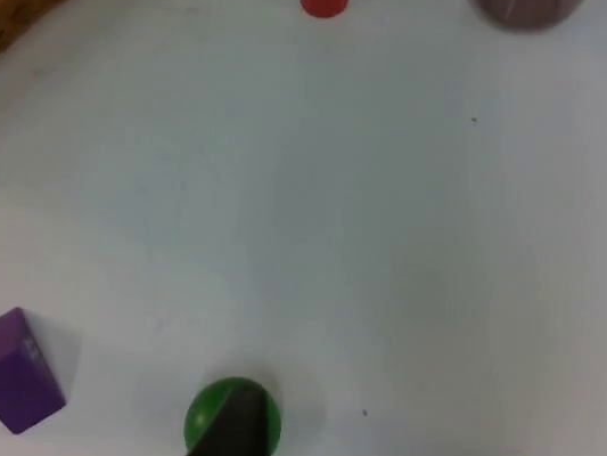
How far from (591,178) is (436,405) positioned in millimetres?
147

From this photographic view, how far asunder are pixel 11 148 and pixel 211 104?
114mm

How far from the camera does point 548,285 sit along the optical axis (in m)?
0.356

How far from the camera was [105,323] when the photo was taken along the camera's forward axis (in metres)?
0.359

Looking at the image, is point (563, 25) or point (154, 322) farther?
point (563, 25)

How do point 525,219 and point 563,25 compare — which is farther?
point 563,25

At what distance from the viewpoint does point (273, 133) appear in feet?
1.278

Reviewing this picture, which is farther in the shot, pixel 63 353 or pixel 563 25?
pixel 563 25

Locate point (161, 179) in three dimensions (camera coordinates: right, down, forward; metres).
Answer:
(-0.079, -0.027, 0.383)

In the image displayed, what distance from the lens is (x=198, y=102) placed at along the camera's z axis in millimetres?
398

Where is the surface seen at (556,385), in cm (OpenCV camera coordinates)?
(12.3, 7.7, 33.9)

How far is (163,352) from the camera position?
35.2 centimetres

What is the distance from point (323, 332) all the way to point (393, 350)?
3.6 cm

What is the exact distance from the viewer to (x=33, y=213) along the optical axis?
1.247ft

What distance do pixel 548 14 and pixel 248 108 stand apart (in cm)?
17.1

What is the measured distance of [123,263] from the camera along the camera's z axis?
36.9 cm

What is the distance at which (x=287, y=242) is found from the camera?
0.369 m

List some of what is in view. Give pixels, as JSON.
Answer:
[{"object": "green ball", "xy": [202, 416]}]
